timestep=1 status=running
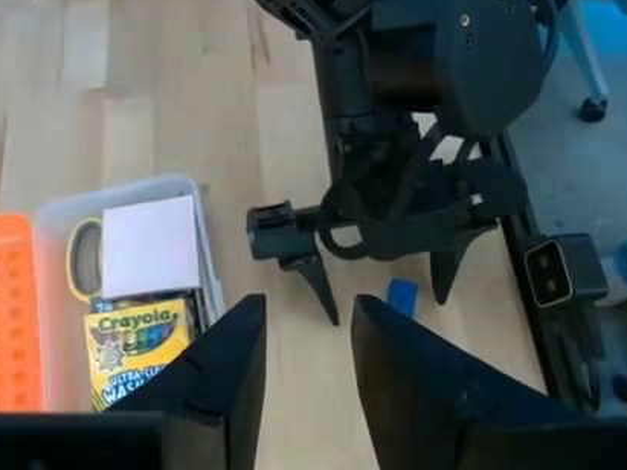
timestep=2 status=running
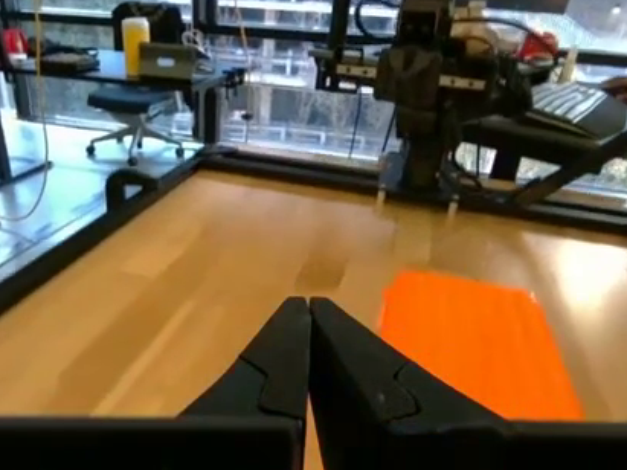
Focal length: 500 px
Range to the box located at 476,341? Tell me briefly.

About 0.384 metres.

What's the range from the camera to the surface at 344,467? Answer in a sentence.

I'd say 0.076 metres.

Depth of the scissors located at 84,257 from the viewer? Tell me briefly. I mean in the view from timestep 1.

Roughly 0.384 metres.

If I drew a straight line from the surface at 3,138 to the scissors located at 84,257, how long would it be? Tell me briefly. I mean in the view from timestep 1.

Roughly 0.155 metres in a straight line.

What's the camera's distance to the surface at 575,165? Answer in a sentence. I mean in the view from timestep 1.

I'd say 1.315 metres.

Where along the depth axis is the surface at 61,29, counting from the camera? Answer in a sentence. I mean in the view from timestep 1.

It's about 0.477 metres away.

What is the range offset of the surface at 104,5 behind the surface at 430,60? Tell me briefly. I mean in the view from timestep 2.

Close to 3.044 metres.

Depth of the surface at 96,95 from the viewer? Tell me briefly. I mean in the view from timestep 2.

3.362 metres.

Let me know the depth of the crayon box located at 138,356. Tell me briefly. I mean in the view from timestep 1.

Somewhere near 0.327 metres.

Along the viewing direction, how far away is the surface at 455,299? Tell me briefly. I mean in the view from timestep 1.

Roughly 0.395 metres.

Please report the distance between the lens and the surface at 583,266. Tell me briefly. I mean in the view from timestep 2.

About 0.643 metres.

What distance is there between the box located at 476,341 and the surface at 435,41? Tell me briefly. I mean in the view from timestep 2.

~0.378 metres

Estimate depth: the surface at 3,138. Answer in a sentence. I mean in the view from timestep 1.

The surface at 3,138 sits about 0.429 metres away.

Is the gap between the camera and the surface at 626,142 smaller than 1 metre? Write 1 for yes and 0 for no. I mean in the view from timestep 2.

1

